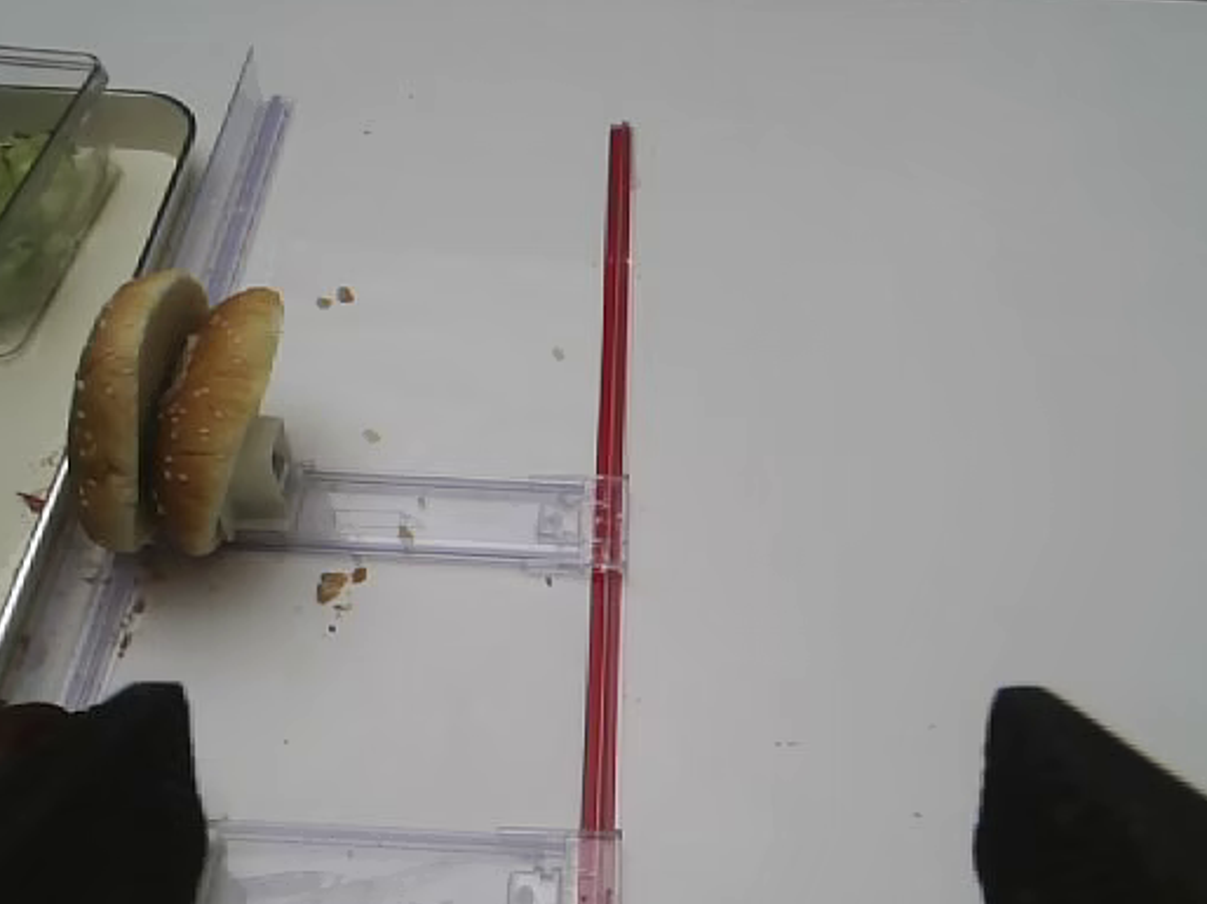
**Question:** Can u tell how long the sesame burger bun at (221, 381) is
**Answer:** 0.080 m

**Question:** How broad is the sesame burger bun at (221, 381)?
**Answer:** 0.026 m

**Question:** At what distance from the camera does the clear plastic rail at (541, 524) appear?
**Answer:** 0.410 m

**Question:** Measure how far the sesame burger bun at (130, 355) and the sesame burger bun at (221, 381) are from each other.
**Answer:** 0.026 m

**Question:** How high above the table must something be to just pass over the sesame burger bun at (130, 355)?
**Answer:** 0.097 m

